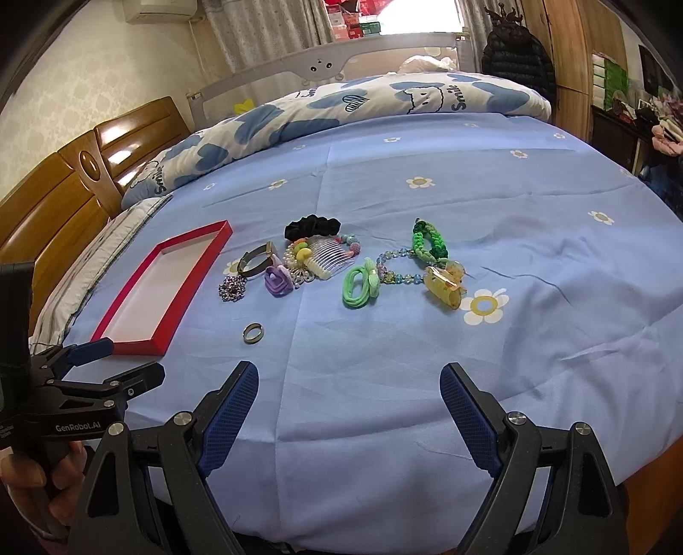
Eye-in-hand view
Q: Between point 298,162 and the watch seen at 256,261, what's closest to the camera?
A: watch seen at 256,261
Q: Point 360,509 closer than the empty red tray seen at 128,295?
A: Yes
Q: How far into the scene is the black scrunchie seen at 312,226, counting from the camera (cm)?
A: 33.6
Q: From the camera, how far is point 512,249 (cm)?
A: 26.4
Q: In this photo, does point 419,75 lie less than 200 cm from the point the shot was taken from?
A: Yes
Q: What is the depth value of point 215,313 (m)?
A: 0.298
